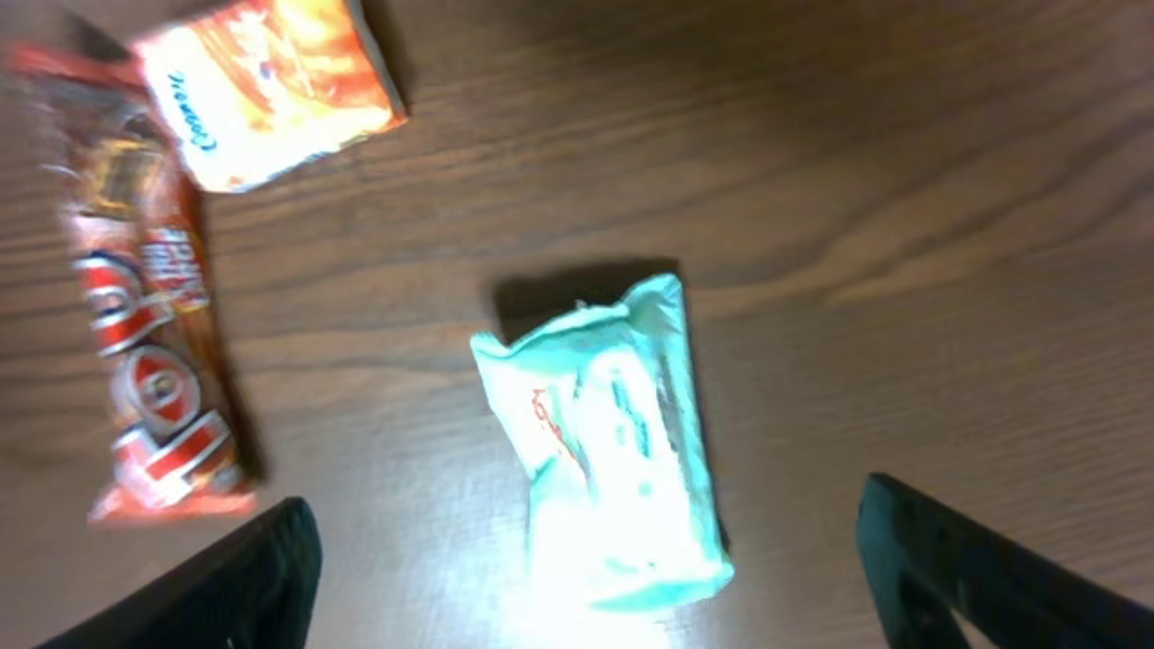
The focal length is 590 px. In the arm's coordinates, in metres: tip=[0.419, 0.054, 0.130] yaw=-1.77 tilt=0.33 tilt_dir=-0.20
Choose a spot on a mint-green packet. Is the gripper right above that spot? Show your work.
Mint-green packet: pixel (590, 381)
Spot straight below the gripper: (573, 395)
Offset right in the picture: about 0.006 m
Offset up in the picture: about 0.005 m
Picture right, in the arm's axes = (cos(yaw), sin(yaw)) = (cos(-1.77), sin(-1.77)) = (-0.198, -0.980)
Picture up, in the arm's axes = (-sin(yaw), cos(yaw)) = (0.980, -0.198)
Move = offset right * picture right + offset up * picture up = 0.006 * (-0.198, -0.980) + 0.005 * (0.980, -0.198) = (0.004, -0.007) m
Target = tip + move = (0.419, 0.054) + (0.004, -0.007) = (0.423, 0.047) m
Length of the move = sqrt(0.004^2 + (-0.007)^2) = 0.008 m
Lined up (within 0.02 m)? 0.008 < 0.02, so yes
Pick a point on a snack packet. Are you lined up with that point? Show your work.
Snack packet: pixel (130, 219)
Spot straight below the gripper: (573, 395)
Offset right in the picture: about -0.154 m
Offset up in the picture: about 0.059 m
Picture right, in the arm's axes = (cos(yaw), sin(yaw)) = (cos(-1.77), sin(-1.77)) = (-0.198, -0.980)
Picture up, in the arm's axes = (-sin(yaw), cos(yaw)) = (0.980, -0.198)
Move = offset right * picture right + offset up * picture up = -0.154 * (-0.198, -0.980) + 0.059 * (0.980, -0.198) = (0.088, 0.139) m
Target = tip + move = (0.419, 0.054) + (0.088, 0.139) = (0.507, 0.193) m
Length of the move = sqrt(0.088^2 + 0.139^2) = 0.165 m
Lined up (within 0.02 m)? 0.165 >= 0.02, so no
